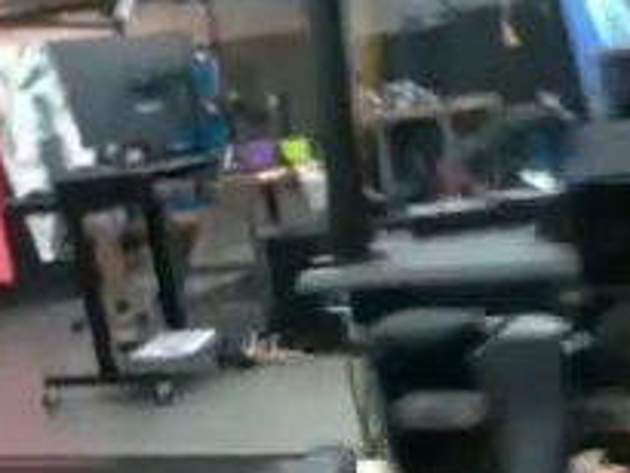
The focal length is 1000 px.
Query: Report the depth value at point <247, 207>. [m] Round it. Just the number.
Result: 5.1
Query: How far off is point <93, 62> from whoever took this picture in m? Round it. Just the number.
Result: 4.3
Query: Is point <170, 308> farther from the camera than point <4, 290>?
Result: No.
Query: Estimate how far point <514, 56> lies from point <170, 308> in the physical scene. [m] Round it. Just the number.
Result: 2.1
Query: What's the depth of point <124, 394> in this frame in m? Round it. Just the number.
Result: 4.4
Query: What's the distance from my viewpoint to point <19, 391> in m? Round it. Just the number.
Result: 4.7
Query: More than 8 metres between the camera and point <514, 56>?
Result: No.
